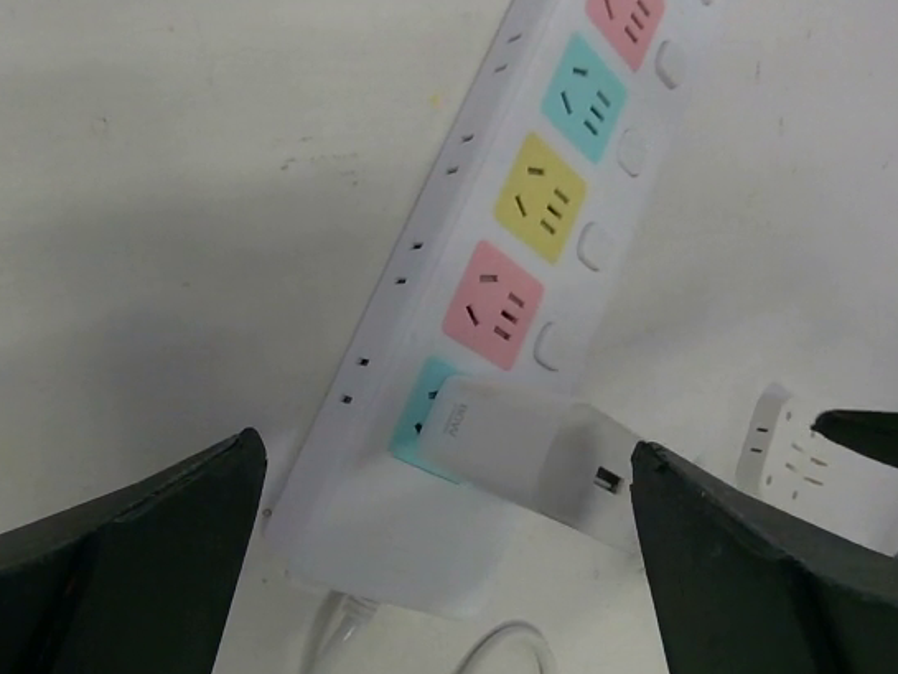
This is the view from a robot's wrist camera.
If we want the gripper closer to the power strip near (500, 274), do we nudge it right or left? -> Right.
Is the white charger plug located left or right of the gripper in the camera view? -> Right.
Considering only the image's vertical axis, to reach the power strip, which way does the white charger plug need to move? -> Up.
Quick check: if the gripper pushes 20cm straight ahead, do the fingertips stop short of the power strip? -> No.
